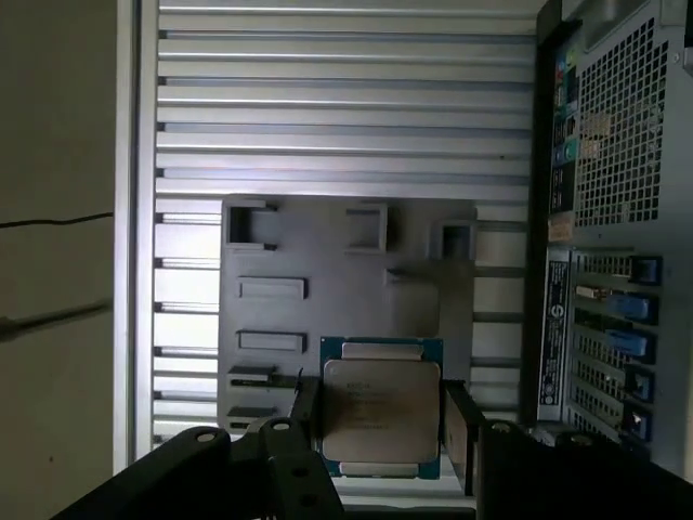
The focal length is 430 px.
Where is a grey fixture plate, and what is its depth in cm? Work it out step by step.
Pixel: (348, 244)
Edges: (220, 310), (473, 317)
Apparent span = √((473 - 220)² + (317 - 310)²) = 253 px
Actual span ≈ 21.7 cm
Depth = focal length × actual span / apparent span = 430 × 21.7 / 253 = 36.9 cm
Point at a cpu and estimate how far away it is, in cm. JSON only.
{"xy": [380, 416], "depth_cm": 15.6}
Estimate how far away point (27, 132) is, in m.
1.191
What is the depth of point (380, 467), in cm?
15.7
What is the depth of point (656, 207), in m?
0.221
